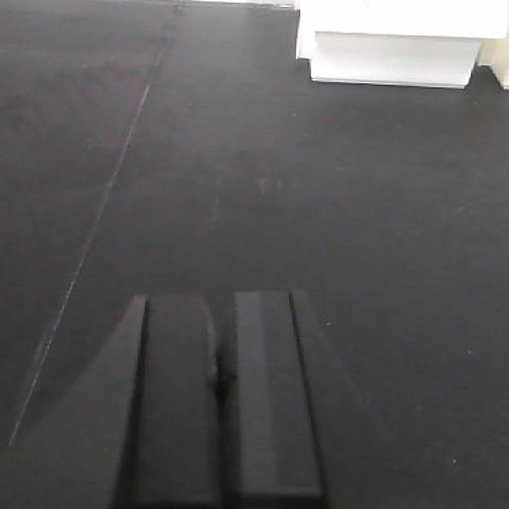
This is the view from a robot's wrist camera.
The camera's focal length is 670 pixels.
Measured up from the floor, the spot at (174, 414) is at 17 cm.
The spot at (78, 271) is 0 cm above the floor.
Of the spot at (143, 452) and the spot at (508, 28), the spot at (508, 28) is lower.
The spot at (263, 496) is 17 cm above the floor.
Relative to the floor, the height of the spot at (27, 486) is 18 cm.
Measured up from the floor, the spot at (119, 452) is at 18 cm.
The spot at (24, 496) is 18 cm above the floor.
